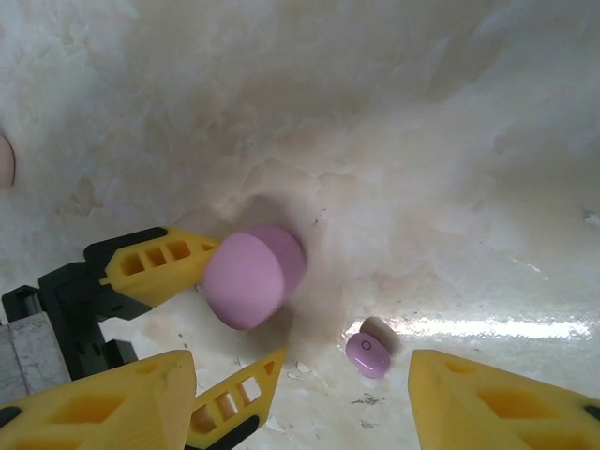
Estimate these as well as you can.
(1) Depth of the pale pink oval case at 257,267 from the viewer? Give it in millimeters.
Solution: 167 millimetres.
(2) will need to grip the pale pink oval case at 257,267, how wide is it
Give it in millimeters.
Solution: 57 millimetres.
